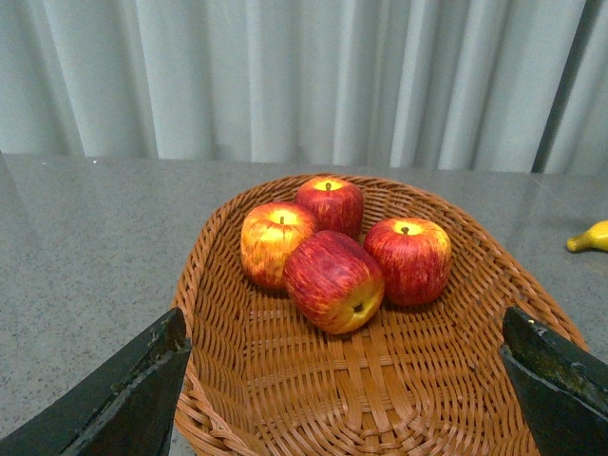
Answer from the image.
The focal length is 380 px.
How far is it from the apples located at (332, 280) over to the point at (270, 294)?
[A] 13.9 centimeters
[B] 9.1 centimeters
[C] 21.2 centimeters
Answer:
B
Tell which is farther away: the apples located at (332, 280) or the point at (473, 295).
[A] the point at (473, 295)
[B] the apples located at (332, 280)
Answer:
A
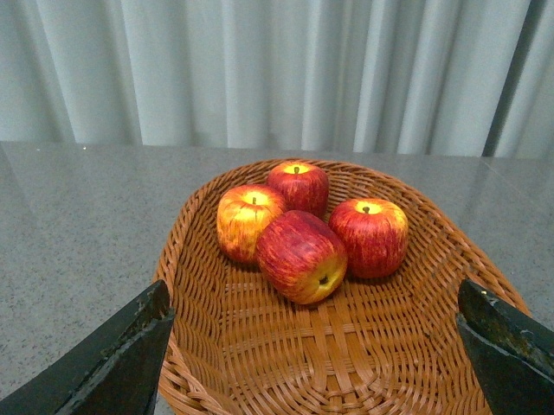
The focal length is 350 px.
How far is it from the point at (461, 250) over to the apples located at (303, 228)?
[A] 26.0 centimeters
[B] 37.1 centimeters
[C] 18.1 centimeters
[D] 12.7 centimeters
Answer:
D
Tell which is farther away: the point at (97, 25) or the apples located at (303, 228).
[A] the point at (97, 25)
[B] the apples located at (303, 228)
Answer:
A
